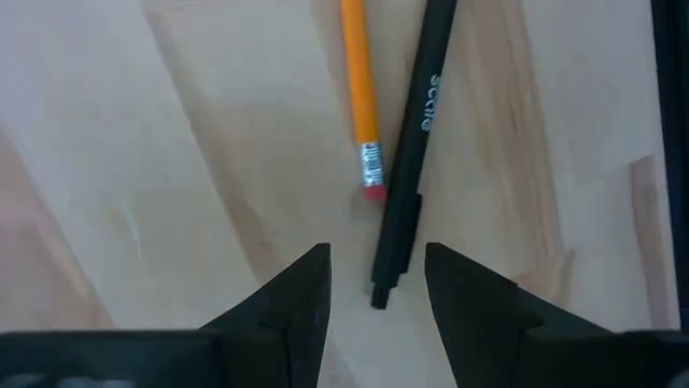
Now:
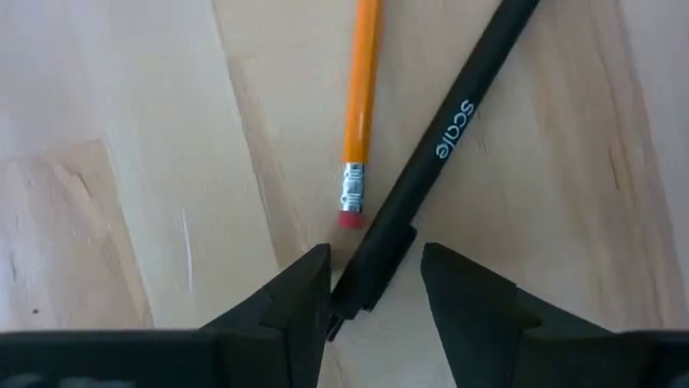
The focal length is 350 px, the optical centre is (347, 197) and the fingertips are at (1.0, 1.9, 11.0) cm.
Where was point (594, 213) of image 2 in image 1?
[499, 153]
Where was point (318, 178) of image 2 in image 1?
[267, 140]
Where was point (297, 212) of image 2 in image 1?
[248, 172]
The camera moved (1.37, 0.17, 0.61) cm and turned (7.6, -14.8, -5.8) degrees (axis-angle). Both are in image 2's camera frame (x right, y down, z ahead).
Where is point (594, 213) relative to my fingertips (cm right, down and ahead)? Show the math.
In image 1: (499, 153)
Lens distortion: small
Corrected for the turn = (499, 153) rotated by (-7.6, 14.8, 5.8) degrees = (624, 220)
Parallax in x = 624 - 594 = 30 px
Pixels from centre = 624 - 347 = 277 px
Depth = (focal length × move right - pixels from centre × move ahead) / parallax = (350 × 1.37 - 277 × 0.61) / 30 = (479.5 - 168.97) / 30 = 310.53 / 30 = 10.4 cm
Right of the camera ≈ 7.5 cm
Down from the camera ≈ 0.5 cm
From the fingertips = (right, down, depth) - fingertips = (7.5, 0.5, 10.4) - (1.0, 1.9, 11.0) = (6.5, -1.4, -0.6) cm
If I closed now, would that point be between the fingertips? no
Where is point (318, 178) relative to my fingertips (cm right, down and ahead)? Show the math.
In image 1: (267, 140)
Lens distortion: small
Corrected for the turn = (267, 140) rotated by (-7.6, 14.8, 5.8) degrees = (363, 185)
Parallax in x = 363 - 318 = 45 px
Pixels from centre = 363 - 347 = 16 px
Depth = (focal length × move right - pixels from centre × move ahead) / parallax = (350 × 1.37 - 16 × 0.61) / 45 = (479.5 - 9.76) / 45 = 469.74 / 45 = 10.4 cm
Right of the camera = (x - centre x) × depth / focal length = (318 - 347) × 10.4 / 350 = -0.9 cm
Down from the camera = (y - centre y) × depth / focal length = (178 - 197) × 10.4 / 350 = -0.6 cm
From the fingertips = (right, down, depth) - fingertips = (-0.9, -0.6, 10.4) - (1.0, 1.9, 11.0) = (-1.9, -2.5, -0.6) cm
If I closed now, would that point be between the fingertips? no
